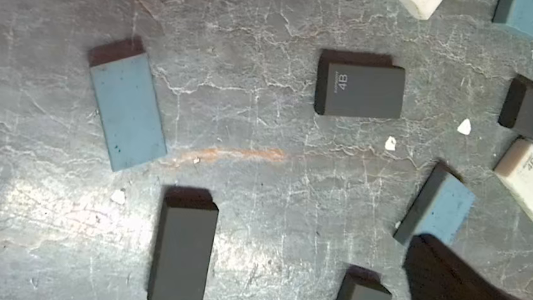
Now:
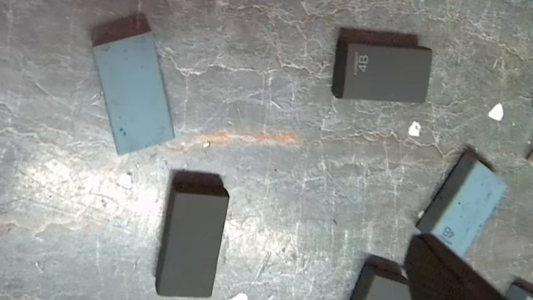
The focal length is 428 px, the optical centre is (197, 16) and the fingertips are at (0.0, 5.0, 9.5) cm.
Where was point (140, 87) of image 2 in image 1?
[134, 106]
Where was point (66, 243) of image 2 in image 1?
[60, 259]
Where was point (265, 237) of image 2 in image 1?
[252, 250]
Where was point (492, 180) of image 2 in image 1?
[462, 191]
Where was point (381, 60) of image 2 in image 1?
[359, 79]
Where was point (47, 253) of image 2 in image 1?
[41, 269]
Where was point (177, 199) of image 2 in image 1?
[168, 213]
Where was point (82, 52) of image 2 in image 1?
[79, 72]
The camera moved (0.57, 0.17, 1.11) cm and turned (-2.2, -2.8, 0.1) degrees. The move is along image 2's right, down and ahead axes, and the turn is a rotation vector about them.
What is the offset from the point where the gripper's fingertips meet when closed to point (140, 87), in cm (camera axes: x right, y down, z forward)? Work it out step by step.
In image 1: (134, 106)
Lens distortion: small
Without the rotation = (134, 106) rotated by (2.2, 2.8, -0.1) degrees = (156, 89)
Disparity in x = 156 - 140 = 16 px
Pixels from centre = 156 - 197 = -41 px
Depth = (focal length · move right - pixels from centre · move ahead) / disparity = (428 · 0.57 - (-41) · 1.11) / 16 = (243.96 - (-45.51)) / 16 = 289.47 / 16 = 18.1 cm
Right of the camera ≈ -2.4 cm
Down from the camera ≈ 2.8 cm
Offset = (right, down, depth) - fingertips = (-2.4, 2.8, 18.1) - (0.0, 5.0, 9.5) = (-2.4, -2.2, 8.6) cm
Between the fingers? no
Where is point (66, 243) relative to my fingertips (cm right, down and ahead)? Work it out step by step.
In image 1: (60, 259)
Lens distortion: small
Without the rotation = (60, 259) rotated by (2.2, 2.8, -0.1) degrees = (86, 235)
Disparity in x = 86 - 66 = 20 px
Pixels from centre = 86 - 197 = -111 px
Depth = (focal length · move right - pixels from centre · move ahead) / disparity = (428 · 0.57 - (-111) · 1.11) / 20 = (243.96 - (-123.21)) / 20 = 367.17 / 20 = 18.4 cm
Right of the camera ≈ -5.6 cm
Down from the camera ≈ 9.1 cm
Offset = (right, down, depth) - fingertips = (-5.6, 9.1, 18.4) - (0.0, 5.0, 9.5) = (-5.6, 4.1, 8.9) cm
Between the fingers? no
